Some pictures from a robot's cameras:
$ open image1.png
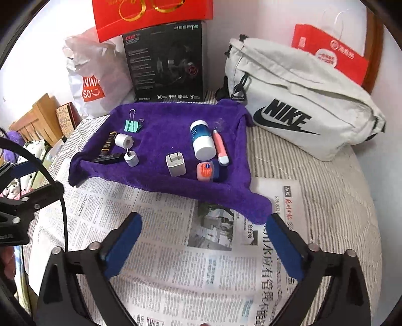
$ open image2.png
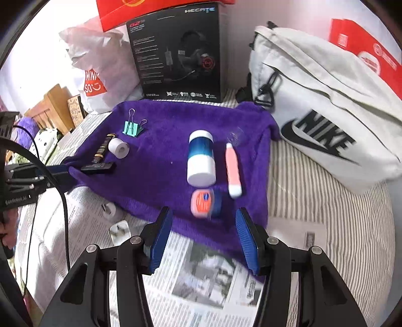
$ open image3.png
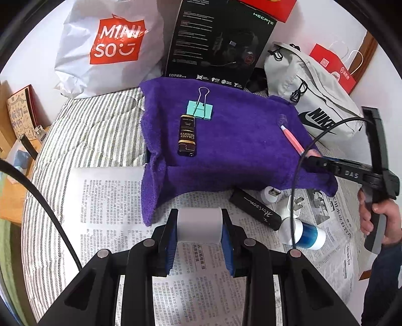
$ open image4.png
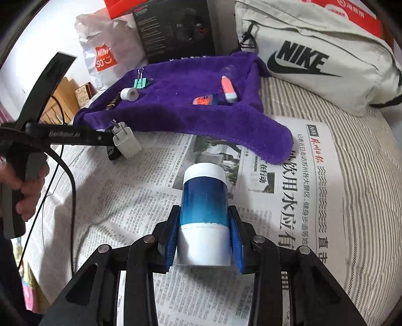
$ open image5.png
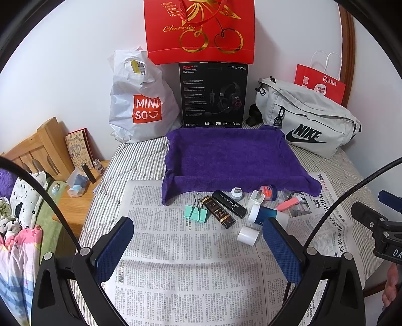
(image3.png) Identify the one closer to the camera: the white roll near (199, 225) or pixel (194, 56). white roll near (199, 225)
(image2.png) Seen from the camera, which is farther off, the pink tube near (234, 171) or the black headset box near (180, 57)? black headset box
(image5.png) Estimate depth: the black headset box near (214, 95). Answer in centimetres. 44.0
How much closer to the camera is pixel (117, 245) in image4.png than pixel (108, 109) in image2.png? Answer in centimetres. 23.6
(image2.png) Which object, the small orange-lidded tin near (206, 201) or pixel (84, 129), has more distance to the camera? pixel (84, 129)
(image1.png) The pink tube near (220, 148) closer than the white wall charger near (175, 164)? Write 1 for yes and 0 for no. 0
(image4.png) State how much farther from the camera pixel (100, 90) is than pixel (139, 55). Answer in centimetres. 6.8
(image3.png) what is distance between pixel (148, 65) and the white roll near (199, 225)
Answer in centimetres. 30.0
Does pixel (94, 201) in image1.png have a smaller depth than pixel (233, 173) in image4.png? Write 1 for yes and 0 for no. 0
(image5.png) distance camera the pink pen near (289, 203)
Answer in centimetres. 28.4
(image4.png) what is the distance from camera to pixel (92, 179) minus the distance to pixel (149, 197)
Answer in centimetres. 2.9
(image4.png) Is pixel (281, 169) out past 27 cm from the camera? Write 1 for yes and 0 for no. 0
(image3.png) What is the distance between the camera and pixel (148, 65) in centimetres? 23.5
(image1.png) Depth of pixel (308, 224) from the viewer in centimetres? 19.7
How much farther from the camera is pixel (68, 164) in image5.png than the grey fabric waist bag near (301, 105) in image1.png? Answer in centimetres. 38.5
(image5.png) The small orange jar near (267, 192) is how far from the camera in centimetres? 29.9
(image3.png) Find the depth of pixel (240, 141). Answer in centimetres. 24.3
